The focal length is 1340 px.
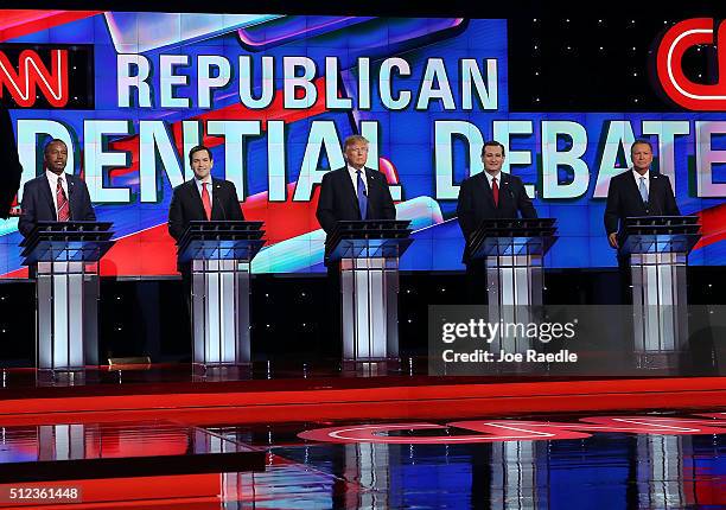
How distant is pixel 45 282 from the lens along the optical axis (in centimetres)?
903

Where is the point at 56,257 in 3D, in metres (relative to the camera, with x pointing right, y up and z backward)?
(-2.07, -0.02, -9.05)

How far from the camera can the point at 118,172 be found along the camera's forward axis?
11.8 metres

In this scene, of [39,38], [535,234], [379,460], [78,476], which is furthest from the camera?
[39,38]

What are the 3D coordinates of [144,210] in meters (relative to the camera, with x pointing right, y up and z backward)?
(-1.93, 0.39, -11.84)

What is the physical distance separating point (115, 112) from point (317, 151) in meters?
1.82

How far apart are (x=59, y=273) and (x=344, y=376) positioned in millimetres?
2057

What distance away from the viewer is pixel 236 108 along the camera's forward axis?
12055mm

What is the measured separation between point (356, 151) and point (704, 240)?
381cm

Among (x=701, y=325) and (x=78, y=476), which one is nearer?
(x=78, y=476)

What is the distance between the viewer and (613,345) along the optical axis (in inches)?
385

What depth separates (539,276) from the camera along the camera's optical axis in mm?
9602

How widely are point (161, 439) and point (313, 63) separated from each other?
700 cm

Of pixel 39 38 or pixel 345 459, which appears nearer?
pixel 345 459

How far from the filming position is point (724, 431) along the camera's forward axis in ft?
23.9

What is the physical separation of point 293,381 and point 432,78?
4.19m

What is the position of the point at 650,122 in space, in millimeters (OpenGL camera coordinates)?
(2718, 1250, -12688)

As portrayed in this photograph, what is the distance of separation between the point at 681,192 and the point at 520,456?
6.94 m

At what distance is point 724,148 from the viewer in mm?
12727

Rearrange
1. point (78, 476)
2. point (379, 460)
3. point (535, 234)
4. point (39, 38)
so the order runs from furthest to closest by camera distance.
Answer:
point (39, 38)
point (535, 234)
point (379, 460)
point (78, 476)

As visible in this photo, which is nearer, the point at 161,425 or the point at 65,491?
the point at 65,491

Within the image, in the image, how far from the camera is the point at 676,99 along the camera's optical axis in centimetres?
1276

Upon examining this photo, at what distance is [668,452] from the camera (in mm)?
6352
